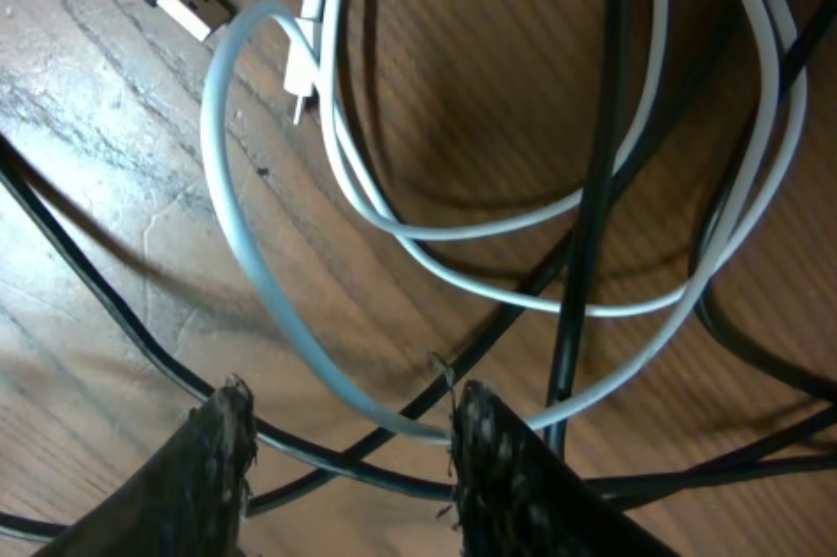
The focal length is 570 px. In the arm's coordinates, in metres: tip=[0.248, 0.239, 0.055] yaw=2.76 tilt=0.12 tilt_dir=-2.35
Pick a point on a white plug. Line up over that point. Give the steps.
White plug: pixel (301, 74)
Spot straight below the gripper: (330, 289)
Error right in the picture ≈ -0.007 m
Error up in the picture ≈ 0.058 m
Picture right, in the arm's axes = (cos(yaw), sin(yaw)) = (cos(2.76), sin(2.76)) = (-0.928, 0.372)
Picture up, in the arm's axes = (-sin(yaw), cos(yaw)) = (-0.372, -0.928)
Move = error right · picture right + error up · picture up = -0.007 · (-0.928, 0.372) + 0.058 · (-0.372, -0.928) = (-0.015, -0.056) m
Goal = tip + move = (0.248, 0.239) + (-0.015, -0.056) = (0.233, 0.183) m
Length of the move = √((-0.015)² + (-0.056)²) = 0.058 m
Already lined up (within 0.02 m)? 0.058 ≥ 0.02, so no
